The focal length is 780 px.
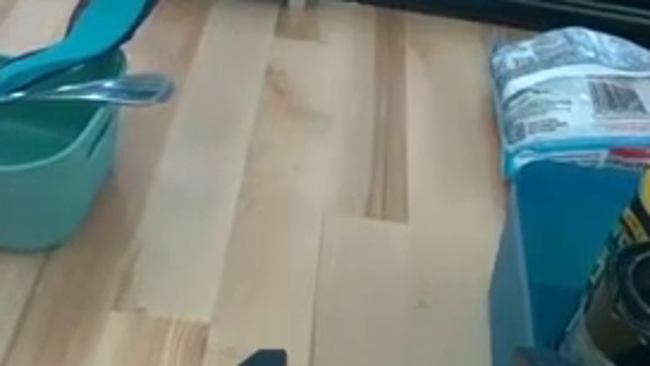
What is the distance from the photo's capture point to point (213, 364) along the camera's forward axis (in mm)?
318

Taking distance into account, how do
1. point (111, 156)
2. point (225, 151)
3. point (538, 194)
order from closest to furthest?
point (538, 194)
point (111, 156)
point (225, 151)

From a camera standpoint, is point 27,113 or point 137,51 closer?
point 27,113

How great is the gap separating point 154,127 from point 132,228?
0.077m

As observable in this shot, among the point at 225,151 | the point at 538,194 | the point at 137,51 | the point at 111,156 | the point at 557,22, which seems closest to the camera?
the point at 538,194

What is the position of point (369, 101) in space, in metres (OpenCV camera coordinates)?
(0.027, -0.048, 0.471)

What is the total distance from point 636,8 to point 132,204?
1.366 ft

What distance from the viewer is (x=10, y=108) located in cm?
40.1

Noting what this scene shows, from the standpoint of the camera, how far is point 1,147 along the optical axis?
396 millimetres

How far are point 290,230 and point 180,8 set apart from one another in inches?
8.37

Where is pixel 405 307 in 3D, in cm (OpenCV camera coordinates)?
(3.7, 5.8, 35.4)

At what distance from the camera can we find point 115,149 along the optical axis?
38.7cm

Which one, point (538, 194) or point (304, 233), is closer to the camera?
point (538, 194)

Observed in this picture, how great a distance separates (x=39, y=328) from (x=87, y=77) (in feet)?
0.380

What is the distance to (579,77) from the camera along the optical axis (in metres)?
0.433

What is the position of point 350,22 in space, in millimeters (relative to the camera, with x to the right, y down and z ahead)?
(17, -107, 536)

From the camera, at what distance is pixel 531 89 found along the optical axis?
1.421ft

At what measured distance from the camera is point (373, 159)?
0.431 meters

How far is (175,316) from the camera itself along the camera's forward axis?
33.5 centimetres

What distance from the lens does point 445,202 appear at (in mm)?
413

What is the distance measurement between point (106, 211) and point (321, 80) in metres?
0.167

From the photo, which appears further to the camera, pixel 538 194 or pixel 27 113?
pixel 27 113
